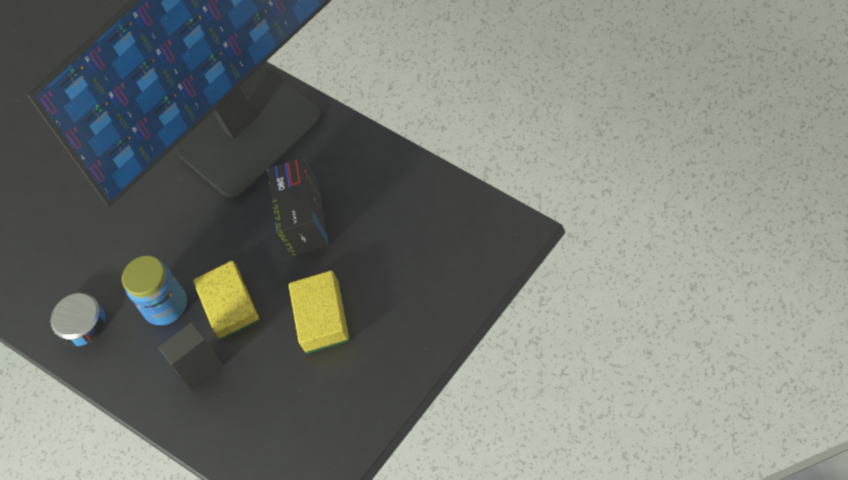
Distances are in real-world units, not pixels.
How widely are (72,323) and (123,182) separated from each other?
0.245 meters

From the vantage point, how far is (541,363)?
465.8 cm

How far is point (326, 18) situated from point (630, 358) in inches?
44.57

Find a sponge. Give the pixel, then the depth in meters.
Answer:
(319, 312), 3.735 meters

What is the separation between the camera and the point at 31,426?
4.891m

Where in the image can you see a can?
[77, 319]

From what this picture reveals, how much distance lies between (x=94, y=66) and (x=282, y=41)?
0.397m

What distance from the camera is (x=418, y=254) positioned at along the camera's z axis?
3.789 meters

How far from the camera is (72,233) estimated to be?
3.987 m

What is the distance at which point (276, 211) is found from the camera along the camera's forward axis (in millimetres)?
3801

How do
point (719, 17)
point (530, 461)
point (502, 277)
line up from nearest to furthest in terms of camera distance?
point (502, 277), point (530, 461), point (719, 17)

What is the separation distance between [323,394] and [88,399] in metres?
0.400

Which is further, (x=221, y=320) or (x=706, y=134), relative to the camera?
(x=706, y=134)

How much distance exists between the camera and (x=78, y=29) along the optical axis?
4.209 meters

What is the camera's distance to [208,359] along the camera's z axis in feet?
12.279

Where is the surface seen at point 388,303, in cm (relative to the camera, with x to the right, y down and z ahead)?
(-5.6, 10.1, 375.7)

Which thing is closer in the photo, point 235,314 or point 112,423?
point 235,314

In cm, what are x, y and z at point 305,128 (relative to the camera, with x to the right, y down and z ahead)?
(-19.9, -18.7, 395.9)

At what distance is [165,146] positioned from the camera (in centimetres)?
385.6
